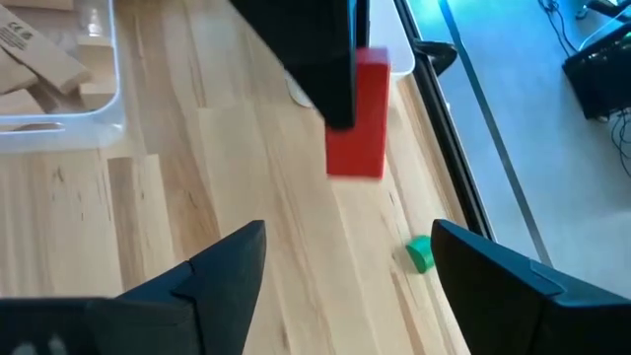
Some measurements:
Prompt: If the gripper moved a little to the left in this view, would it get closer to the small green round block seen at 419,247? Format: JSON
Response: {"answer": "no"}

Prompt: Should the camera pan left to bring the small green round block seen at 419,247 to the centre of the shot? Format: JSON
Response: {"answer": "no"}

